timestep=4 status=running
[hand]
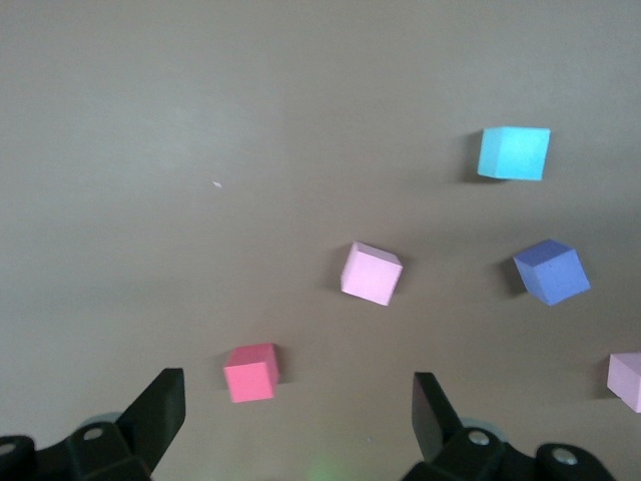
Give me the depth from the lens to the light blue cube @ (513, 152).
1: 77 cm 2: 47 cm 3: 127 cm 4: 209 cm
2
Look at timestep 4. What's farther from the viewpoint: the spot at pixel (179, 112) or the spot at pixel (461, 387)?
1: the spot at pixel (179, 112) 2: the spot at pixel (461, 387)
2
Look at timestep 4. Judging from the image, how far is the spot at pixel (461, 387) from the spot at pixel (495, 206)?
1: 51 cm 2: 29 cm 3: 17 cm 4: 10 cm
2
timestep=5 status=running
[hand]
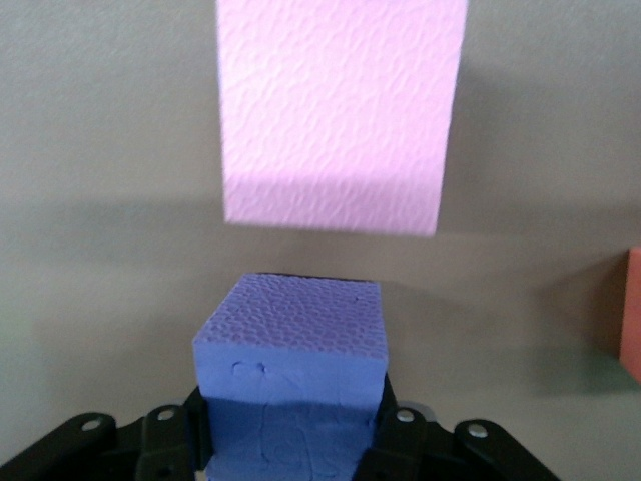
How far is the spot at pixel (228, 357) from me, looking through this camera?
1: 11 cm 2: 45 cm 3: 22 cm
1
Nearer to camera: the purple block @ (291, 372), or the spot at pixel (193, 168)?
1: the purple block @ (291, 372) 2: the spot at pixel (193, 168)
1
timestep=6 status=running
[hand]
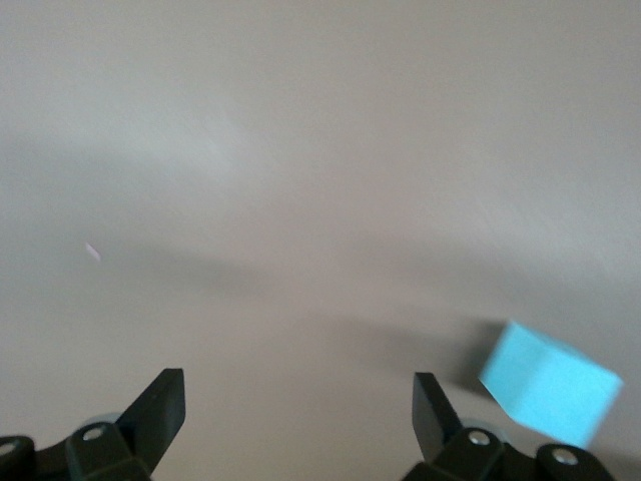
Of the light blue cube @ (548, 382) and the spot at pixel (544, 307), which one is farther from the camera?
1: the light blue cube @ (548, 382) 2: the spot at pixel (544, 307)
2
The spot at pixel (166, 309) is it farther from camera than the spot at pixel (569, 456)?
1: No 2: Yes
2
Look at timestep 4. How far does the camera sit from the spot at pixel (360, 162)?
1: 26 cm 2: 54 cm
2
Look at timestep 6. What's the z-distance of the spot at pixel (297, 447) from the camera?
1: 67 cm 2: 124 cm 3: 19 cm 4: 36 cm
4
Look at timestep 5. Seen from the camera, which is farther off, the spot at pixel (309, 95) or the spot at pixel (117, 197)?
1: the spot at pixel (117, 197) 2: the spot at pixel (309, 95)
1
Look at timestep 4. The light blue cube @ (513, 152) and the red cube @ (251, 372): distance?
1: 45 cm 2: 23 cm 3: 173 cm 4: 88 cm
1
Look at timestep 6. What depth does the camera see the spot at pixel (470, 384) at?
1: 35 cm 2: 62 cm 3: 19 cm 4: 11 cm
1
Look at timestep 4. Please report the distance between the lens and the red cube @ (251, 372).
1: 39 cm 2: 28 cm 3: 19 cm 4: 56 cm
4
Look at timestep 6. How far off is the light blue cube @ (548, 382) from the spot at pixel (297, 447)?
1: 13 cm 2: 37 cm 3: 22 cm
3
